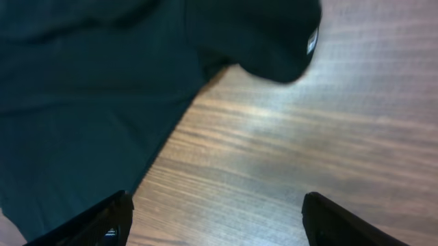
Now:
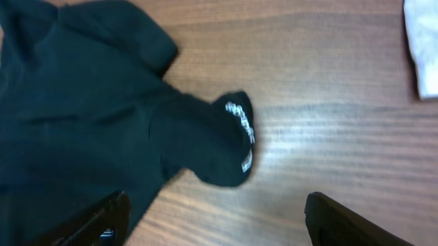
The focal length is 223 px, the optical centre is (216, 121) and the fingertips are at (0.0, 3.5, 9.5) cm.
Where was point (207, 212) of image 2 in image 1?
[254, 115]
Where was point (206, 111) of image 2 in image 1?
out of view
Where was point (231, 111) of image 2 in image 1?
out of view
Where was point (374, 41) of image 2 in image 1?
out of view
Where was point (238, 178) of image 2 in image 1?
[294, 70]
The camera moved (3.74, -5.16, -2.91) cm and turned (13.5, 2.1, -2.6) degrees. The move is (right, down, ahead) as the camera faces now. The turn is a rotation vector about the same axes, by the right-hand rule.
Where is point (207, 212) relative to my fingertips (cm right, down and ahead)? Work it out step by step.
In image 1: (254, 115)
Lens distortion: small
With the camera's turn undone = (254, 115) rotated by (-13.5, -2.1, 2.6) degrees = (245, 170)
Shift in y = 170 − 212 = -42 px
Pixels from centre = 170 − 121 = 49 px
Depth = (focal length × move down − pixels from centre × move ahead) ÷ shift = (223 × (-5.16) − 49 × (-2.91)) ÷ (-42) = (-1150.68 − (-142.59)) ÷ (-42) = -1008.09 ÷ (-42) = 24.0 cm
Right of the camera = (x − centre x) × depth ÷ focal length = (207 − 216) × 24.0 ÷ 223 = -1.0 cm
Down from the camera = (y − centre y) × depth ÷ focal length = (212 − 121) × 24.0 ÷ 223 = 9.8 cm
Offset = (right, down, depth) − fingertips = (-1.0, 9.8, 24.0) − (0.0, 3.5, 9.5) = (-1.0, 6.3, 14.5) cm
If I closed now, would that point be between the fingertips? no
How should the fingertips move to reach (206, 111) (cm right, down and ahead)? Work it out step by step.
In image 1: out of view, so can't triangulate
Depth by eye ≈ 22.0 cm
Right of the camera ≈ -1.1 cm
Down from the camera ≈ -1.1 cm
Offset = (right, down, depth) − fingertips = (-1.1, -1.1, 22.0) − (0.0, 3.5, 9.5) = (-1.1, -4.6, 12.5) cm
If I closed now, would that point be between the fingertips? no
